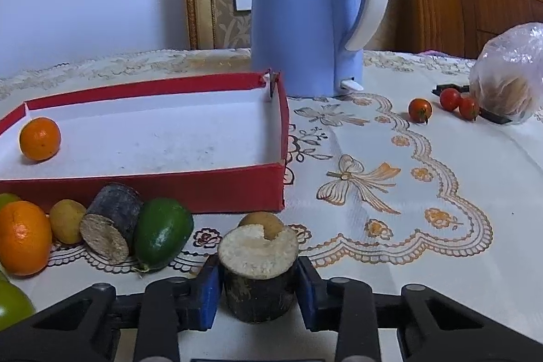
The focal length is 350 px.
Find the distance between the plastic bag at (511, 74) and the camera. 28.9cm
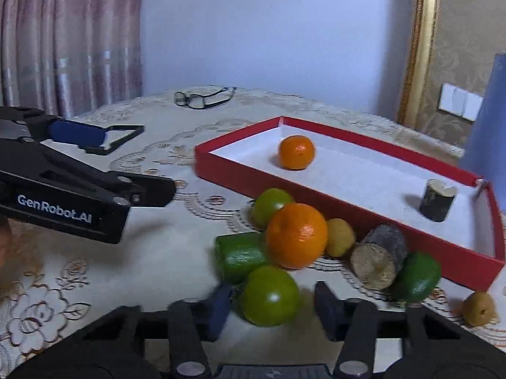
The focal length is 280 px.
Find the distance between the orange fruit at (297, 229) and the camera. 17.5cm
